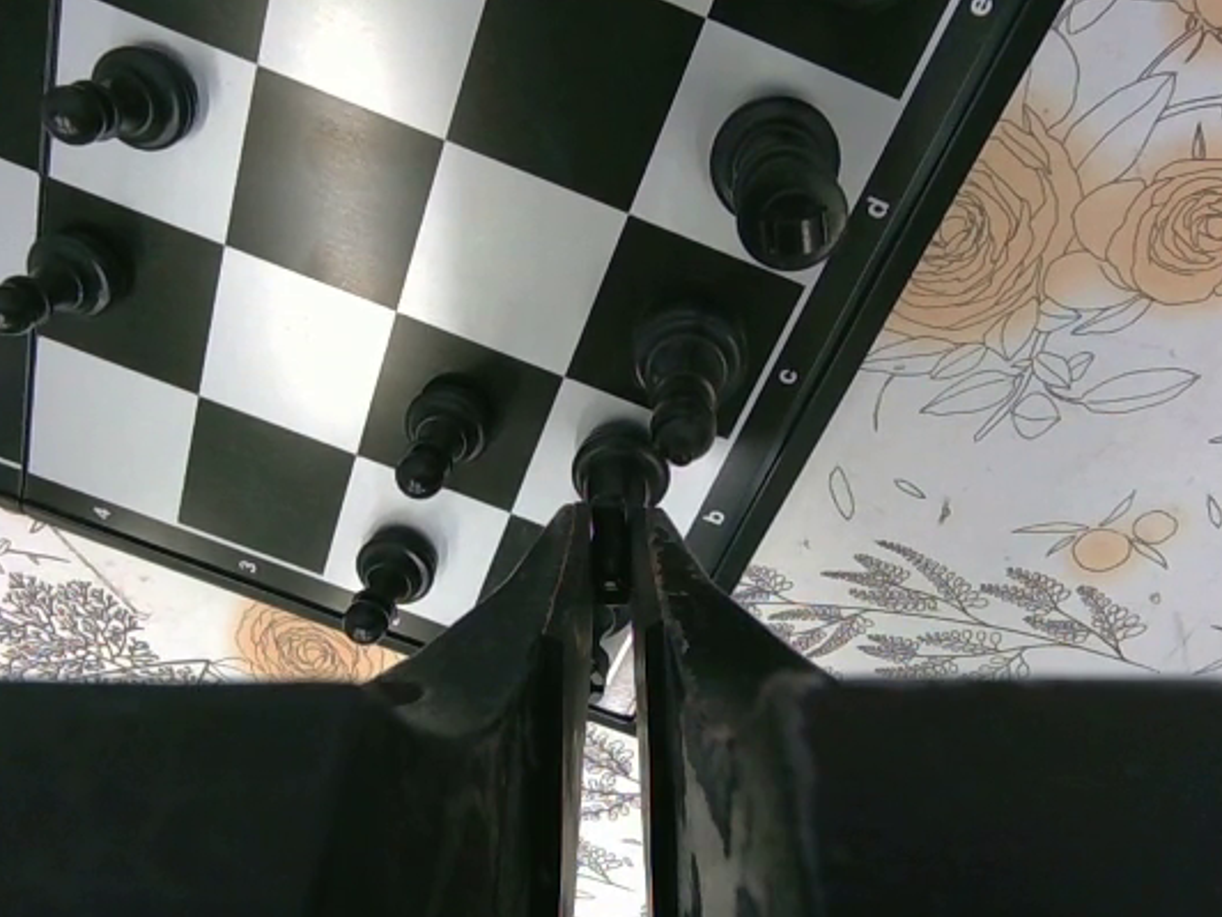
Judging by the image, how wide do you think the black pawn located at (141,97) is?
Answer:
2.2 centimetres.
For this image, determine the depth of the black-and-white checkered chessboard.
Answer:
13.9 centimetres.
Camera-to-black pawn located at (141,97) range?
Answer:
13.7 centimetres.
